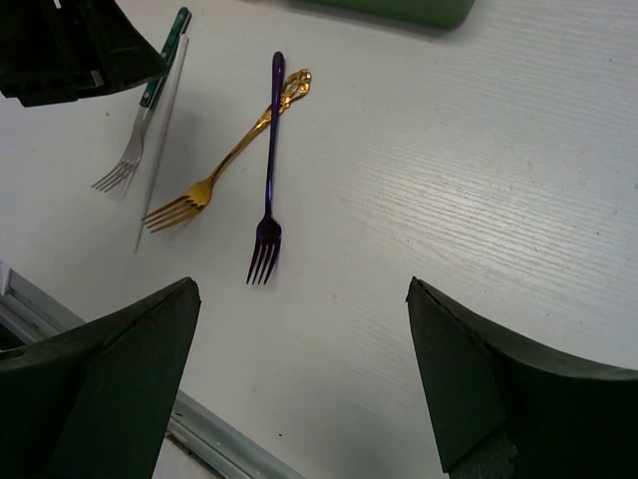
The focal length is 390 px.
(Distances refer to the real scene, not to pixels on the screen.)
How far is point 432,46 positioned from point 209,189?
0.229 meters

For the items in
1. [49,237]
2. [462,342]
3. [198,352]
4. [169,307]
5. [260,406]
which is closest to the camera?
[462,342]

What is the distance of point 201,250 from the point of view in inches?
14.19

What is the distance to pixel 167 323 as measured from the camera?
0.390ft

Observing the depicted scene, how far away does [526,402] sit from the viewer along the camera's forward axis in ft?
0.214

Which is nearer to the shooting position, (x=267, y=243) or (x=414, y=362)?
(x=414, y=362)

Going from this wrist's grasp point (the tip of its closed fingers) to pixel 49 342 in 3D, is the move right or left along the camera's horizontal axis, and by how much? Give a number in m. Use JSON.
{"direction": "left", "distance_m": 0.053}

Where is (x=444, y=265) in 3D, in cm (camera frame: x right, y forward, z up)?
(9.1, 28.5, -1.5)

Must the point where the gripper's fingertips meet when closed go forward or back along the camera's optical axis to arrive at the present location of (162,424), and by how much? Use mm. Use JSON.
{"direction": "back", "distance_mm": 33}

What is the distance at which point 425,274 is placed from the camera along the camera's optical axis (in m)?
0.289

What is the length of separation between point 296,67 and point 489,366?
340mm

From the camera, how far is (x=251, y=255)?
341 millimetres

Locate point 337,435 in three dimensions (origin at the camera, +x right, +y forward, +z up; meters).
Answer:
(0.014, 0.292, -0.143)

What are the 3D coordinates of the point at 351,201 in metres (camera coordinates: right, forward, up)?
(0.026, 0.318, 0.036)

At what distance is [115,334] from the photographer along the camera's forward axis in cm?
8.9

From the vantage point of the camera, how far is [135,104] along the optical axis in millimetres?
422

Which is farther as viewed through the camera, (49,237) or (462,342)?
(49,237)

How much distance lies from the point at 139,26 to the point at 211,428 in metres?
0.435

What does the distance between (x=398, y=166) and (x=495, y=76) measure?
0.323 ft

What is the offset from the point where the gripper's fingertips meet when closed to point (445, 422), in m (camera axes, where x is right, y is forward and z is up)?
(0.041, -0.042, -0.033)

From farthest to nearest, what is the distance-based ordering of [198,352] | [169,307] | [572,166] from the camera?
1. [198,352]
2. [572,166]
3. [169,307]

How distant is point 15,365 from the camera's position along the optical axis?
0.067 metres

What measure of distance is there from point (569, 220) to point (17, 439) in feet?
0.982

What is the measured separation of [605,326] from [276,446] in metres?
0.248

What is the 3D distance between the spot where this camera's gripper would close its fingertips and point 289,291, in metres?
0.177

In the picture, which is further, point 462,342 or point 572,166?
point 572,166

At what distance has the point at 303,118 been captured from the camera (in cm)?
34.6
